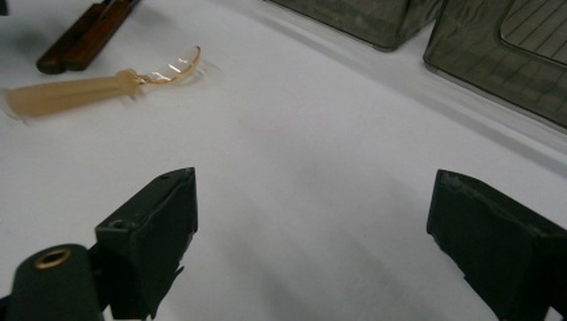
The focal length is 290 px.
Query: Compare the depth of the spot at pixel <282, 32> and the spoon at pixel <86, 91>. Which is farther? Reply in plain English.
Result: Of the spot at pixel <282, 32> and the spoon at pixel <86, 91>, the one sitting further away is the spot at pixel <282, 32>.
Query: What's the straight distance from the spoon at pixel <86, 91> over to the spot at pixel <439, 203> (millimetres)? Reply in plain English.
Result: Measured in 3D, the distance from the spoon at pixel <86, 91> to the spot at pixel <439, 203> is 213 mm.
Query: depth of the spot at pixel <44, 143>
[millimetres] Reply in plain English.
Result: The camera is separated from the spot at pixel <44, 143> by 178 mm.
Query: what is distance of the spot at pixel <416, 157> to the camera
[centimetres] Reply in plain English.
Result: The estimated depth of the spot at pixel <416, 157> from the camera is 15.2 cm.
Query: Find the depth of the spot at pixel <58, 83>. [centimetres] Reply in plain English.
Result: Seen from the camera, the spot at pixel <58, 83> lies at a depth of 19.0 cm.
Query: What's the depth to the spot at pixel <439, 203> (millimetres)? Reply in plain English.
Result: The spot at pixel <439, 203> appears at a camera distance of 88 mm.
